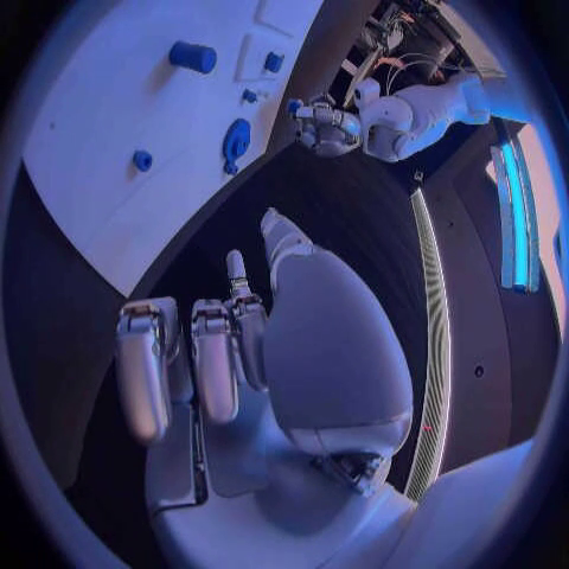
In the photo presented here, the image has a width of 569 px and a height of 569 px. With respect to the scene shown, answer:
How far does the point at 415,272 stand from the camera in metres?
1.216

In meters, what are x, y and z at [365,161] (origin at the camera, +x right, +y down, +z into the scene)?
(0.952, -1.096, 1.429)

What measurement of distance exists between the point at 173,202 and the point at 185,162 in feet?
0.151

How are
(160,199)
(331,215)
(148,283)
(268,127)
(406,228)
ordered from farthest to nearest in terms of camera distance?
(406,228), (331,215), (268,127), (148,283), (160,199)

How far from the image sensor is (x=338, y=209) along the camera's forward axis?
100.0 cm

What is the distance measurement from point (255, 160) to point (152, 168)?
298 millimetres

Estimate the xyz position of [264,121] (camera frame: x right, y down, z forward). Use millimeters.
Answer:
(-32, -267, 260)

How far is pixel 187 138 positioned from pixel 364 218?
1.250m

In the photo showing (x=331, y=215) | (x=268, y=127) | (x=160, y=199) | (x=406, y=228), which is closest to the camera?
(x=160, y=199)

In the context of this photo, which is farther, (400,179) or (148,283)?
(400,179)

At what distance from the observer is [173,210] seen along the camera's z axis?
0.601 feet

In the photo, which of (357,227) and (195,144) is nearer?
(195,144)

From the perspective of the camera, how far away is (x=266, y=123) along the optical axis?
10.74 inches

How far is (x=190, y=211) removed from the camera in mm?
224

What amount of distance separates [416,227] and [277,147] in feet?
6.876

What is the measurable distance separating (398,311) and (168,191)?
1.346 meters

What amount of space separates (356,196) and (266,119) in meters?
1.127

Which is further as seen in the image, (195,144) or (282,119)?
(282,119)

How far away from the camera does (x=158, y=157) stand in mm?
111

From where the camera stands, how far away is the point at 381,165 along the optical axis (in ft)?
5.264

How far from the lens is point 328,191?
101.1 cm

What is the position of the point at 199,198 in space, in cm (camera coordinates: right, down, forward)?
(-13.4, -11.4, 22.9)

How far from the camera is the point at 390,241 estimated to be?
1.162 metres
